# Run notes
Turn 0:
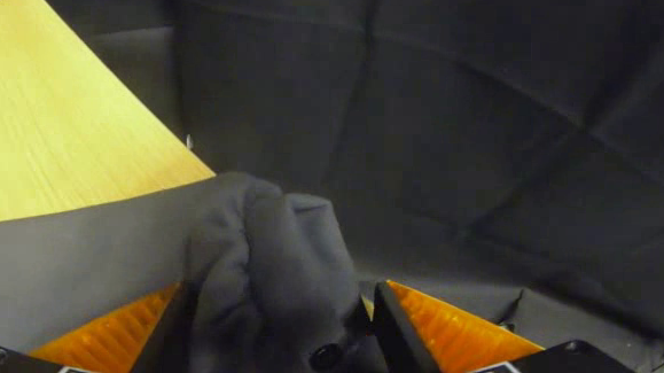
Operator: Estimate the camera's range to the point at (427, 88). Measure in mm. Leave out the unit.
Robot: 412
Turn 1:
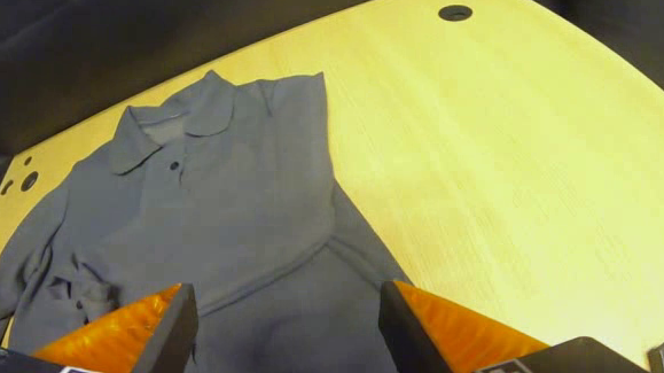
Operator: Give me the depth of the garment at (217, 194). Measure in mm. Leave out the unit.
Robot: 393
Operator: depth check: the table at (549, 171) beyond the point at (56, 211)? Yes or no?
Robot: No
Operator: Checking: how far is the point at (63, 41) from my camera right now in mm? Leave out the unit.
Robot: 425
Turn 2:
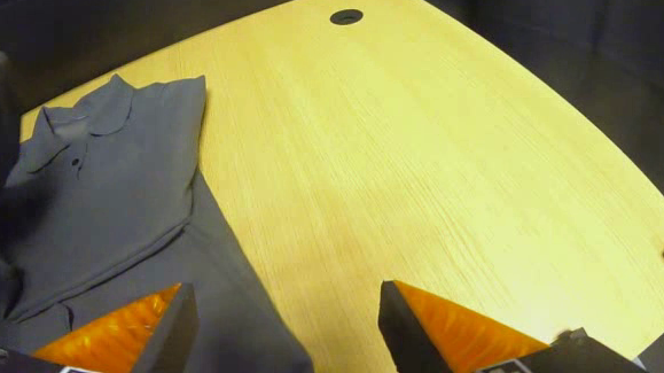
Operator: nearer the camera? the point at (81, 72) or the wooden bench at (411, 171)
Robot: wooden bench at (411, 171)
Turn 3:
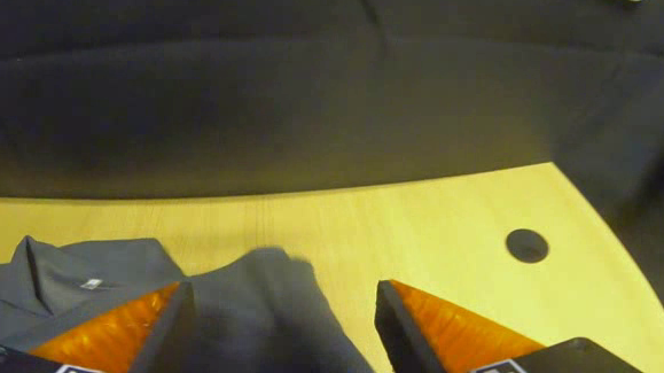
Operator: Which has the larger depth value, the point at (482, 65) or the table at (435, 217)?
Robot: table at (435, 217)
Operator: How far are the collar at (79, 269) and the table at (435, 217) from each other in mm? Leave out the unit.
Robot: 393
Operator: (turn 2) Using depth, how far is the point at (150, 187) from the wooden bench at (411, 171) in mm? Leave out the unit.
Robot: 271
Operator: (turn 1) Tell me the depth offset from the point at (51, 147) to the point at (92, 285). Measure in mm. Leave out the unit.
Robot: -278
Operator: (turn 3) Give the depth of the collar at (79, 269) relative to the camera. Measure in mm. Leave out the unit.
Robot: 311
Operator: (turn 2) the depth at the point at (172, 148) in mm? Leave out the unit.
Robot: 394
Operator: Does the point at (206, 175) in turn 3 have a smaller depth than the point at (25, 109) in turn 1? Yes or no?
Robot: Yes
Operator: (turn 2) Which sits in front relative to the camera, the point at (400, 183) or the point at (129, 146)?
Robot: point at (400, 183)
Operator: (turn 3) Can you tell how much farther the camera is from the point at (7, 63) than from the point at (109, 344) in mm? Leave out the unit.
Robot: 95
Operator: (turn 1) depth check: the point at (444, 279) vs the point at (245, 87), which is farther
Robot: point at (245, 87)
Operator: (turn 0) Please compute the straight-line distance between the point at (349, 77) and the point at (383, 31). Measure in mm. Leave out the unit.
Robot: 82
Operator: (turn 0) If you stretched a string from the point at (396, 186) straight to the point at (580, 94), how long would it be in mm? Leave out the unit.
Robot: 315
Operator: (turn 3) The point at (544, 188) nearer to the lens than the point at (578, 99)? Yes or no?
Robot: No
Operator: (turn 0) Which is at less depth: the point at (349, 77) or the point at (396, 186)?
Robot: point at (349, 77)
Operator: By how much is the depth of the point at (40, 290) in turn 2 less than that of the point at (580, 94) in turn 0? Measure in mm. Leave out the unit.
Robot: 67
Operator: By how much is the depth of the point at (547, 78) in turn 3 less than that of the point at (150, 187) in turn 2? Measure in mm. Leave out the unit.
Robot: 57
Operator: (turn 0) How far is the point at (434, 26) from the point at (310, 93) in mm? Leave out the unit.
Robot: 186
